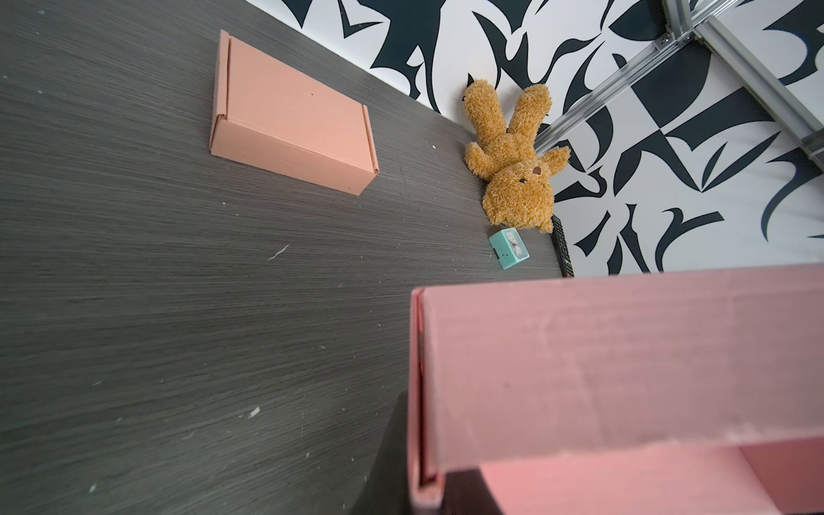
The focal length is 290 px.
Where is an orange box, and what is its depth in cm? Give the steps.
Location: (287, 125)
Opposite edges: (214, 91), (372, 137)
Size in pixels = sqrt((372 - 214)^2 + (137 - 91)^2) = 165 px
Physical size ≈ 15.5 cm
Depth = focal length * physical size / size in pixels = 290 * 15.5 / 165 = 27.2 cm
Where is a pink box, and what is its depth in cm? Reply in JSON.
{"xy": [633, 394], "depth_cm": 5.1}
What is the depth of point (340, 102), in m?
0.334
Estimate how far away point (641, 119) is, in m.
0.688
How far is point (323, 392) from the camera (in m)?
0.229
